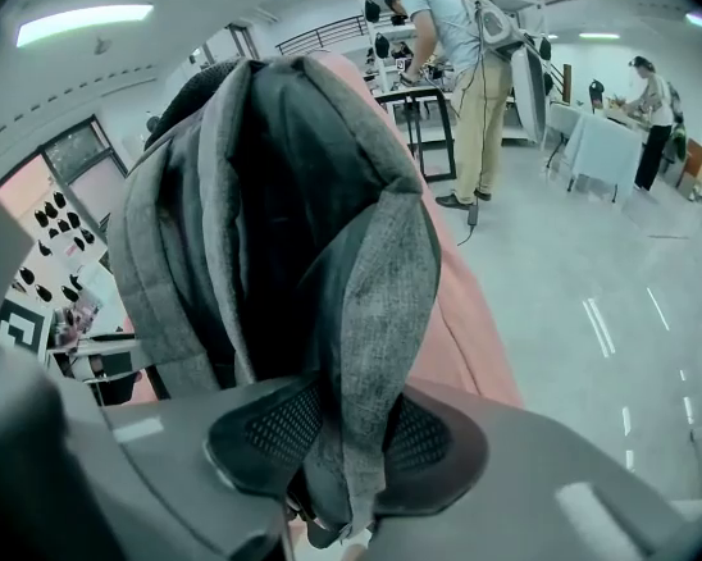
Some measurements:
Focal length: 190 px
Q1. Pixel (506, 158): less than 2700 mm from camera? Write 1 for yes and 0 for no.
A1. 1

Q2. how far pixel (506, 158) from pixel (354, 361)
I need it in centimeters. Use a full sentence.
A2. Pixel (354, 361) lies at a distance from pixel (506, 158) of about 252.0 cm.

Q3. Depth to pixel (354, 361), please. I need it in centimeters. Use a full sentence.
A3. In camera coordinates, pixel (354, 361) has a depth of 7.4 cm.

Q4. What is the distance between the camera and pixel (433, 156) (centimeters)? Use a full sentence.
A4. The distance between the lens and pixel (433, 156) is 179.0 cm.

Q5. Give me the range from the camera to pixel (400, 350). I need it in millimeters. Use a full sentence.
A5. The distance from the camera to pixel (400, 350) is 73 mm.

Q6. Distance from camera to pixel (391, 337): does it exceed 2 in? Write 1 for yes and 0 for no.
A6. 1

